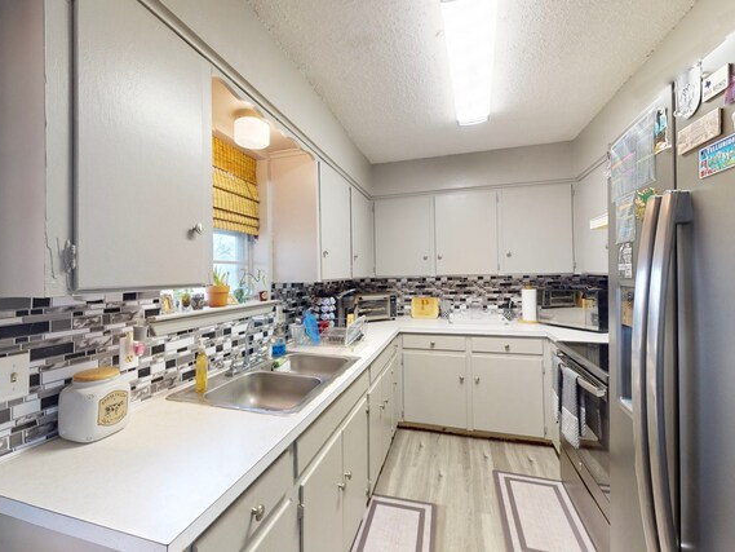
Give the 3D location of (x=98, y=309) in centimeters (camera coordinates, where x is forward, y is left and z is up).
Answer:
(104, 87, -11)

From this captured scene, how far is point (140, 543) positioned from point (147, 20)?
3.96ft

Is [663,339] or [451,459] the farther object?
[451,459]

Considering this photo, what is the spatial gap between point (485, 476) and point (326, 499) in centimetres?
130

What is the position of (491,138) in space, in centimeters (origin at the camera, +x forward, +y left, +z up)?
(245, -104, 114)

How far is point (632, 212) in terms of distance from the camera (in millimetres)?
699

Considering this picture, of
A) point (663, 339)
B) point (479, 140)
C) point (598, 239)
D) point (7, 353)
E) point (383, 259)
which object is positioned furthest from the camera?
point (383, 259)

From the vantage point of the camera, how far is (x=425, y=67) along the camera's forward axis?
1.59 meters

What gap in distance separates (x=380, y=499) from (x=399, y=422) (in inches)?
33.1

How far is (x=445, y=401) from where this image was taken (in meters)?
2.42

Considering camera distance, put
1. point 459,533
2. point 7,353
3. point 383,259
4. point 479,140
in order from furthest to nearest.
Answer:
point 383,259 > point 479,140 > point 459,533 > point 7,353

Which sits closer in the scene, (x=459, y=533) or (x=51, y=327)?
(x=51, y=327)

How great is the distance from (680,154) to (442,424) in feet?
7.75

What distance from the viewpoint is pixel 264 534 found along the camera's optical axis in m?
0.81

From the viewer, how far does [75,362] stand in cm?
97

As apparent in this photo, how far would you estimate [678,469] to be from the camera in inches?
20.2

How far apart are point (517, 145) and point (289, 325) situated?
7.93 feet

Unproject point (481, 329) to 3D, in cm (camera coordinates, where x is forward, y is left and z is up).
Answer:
(238, -93, -43)

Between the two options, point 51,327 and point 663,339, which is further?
point 51,327

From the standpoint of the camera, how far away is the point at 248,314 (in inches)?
66.4

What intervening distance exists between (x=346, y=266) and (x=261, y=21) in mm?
1480

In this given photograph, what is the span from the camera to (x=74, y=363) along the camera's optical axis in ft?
3.18

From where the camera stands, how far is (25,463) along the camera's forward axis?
2.64 feet
